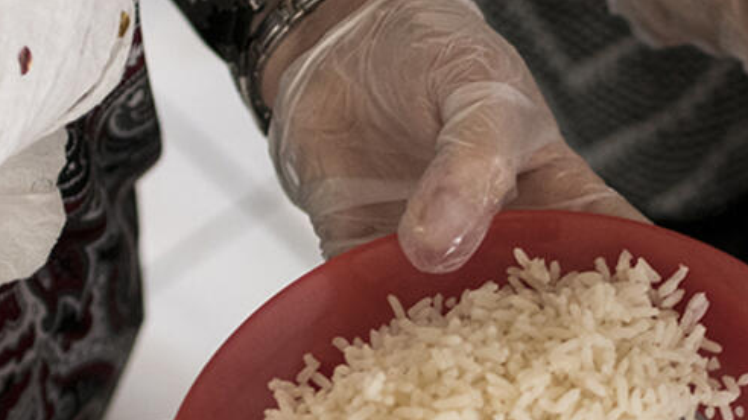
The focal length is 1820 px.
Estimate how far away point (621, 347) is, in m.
0.537
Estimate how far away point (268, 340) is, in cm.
54.0
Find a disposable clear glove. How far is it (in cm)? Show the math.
Pixel: (421, 131)
Edges: (282, 85), (640, 216)
Span in pixels = sqrt((640 - 282)^2 + (216 - 85)^2) = 381 px
Real span ≈ 12.8 cm
Depth = focal length * real span / span in pixels = 1820 * 12.8 / 381 = 61.1 cm
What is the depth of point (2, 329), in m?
0.606
